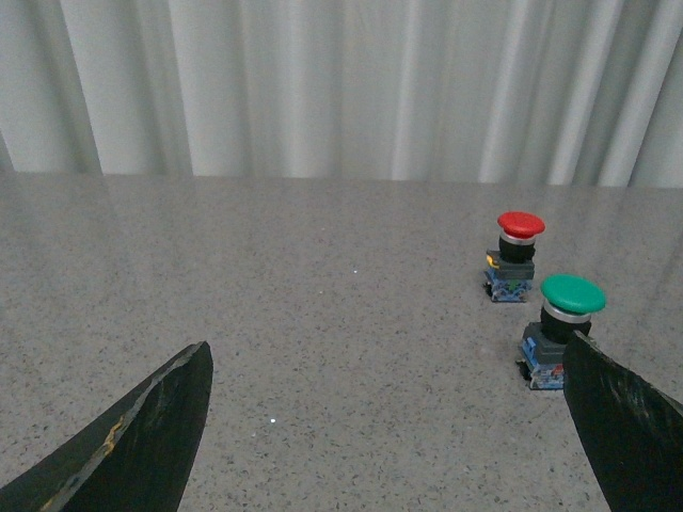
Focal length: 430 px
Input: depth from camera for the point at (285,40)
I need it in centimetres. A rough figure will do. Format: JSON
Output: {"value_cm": 59}
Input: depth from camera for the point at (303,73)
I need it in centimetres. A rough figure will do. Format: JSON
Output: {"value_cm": 61}
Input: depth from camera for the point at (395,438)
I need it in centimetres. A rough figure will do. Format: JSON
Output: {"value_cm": 26}
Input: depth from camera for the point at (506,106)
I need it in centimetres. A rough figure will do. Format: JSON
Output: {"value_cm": 62}
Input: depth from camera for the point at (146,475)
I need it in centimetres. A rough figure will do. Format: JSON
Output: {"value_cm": 7}
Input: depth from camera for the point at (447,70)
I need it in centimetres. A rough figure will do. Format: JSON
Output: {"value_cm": 63}
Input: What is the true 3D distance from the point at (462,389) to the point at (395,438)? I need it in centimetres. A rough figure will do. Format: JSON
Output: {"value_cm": 7}
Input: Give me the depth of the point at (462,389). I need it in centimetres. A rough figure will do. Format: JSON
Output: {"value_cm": 29}
